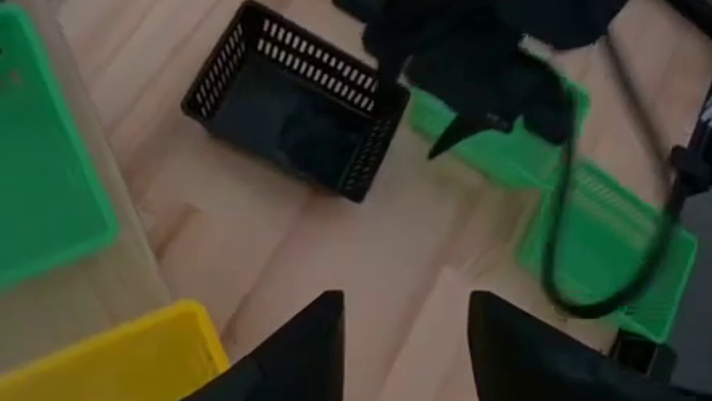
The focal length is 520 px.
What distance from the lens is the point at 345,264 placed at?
452mm

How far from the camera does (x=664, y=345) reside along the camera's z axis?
46.4cm

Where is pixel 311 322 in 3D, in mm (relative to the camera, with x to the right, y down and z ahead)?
(-7, 20, 86)

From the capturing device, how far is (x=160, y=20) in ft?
1.50

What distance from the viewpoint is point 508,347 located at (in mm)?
83

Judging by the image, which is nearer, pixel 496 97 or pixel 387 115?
pixel 496 97

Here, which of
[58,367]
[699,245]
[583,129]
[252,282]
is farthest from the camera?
[699,245]

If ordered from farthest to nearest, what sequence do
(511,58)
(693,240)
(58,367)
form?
(693,240)
(511,58)
(58,367)

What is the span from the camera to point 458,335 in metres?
0.47

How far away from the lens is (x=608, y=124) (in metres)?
0.57

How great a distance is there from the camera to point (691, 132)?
1.975 feet

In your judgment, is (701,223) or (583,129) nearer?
(583,129)

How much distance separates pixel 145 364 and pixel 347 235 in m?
0.24

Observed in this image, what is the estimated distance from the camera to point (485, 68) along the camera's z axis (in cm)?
29.9

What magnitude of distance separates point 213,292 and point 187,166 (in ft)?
0.35

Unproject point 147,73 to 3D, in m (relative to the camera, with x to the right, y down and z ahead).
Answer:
(-0.174, -0.106, 0.442)

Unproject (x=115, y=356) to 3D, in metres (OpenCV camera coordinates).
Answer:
(-0.102, 0.066, 0.218)

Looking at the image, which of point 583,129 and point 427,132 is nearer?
point 427,132

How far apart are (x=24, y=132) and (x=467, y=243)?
36.1 centimetres

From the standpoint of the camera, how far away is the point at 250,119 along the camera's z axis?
45.8cm

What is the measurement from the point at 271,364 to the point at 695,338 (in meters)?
1.93

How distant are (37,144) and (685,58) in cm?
67.6

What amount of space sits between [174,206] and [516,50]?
0.28m
